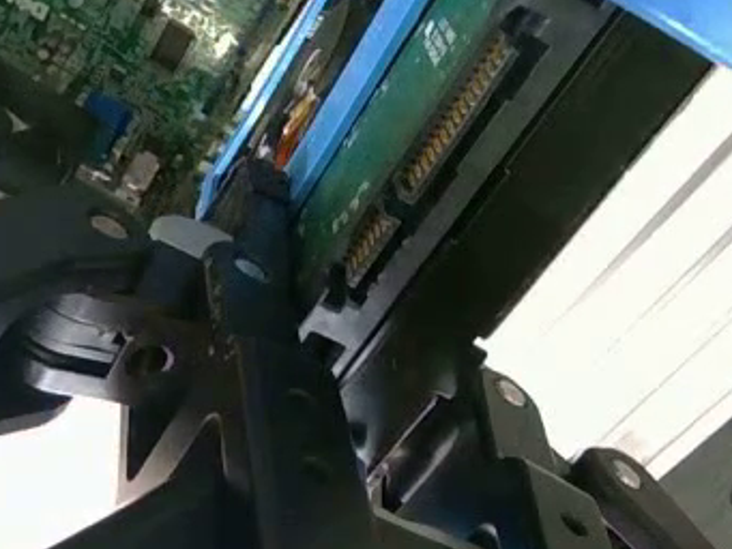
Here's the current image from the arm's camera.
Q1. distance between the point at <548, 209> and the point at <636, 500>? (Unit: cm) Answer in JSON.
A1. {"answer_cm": 4.1}

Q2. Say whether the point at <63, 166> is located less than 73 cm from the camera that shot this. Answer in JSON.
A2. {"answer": true}

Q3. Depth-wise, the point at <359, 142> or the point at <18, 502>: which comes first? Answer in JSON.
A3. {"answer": "point at <359, 142>"}

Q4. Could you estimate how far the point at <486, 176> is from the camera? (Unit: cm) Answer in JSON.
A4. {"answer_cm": 12.1}

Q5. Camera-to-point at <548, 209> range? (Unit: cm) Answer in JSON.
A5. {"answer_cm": 12.3}

